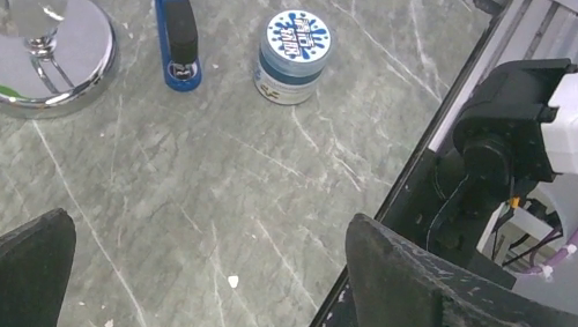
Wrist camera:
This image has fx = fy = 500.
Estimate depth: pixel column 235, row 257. It's 0.429 meters away.
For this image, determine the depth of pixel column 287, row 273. Pixel column 287, row 273 sits about 0.433 meters away.
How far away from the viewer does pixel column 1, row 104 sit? Roughly 0.431 meters.
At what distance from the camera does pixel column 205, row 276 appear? Approximately 0.417 meters.
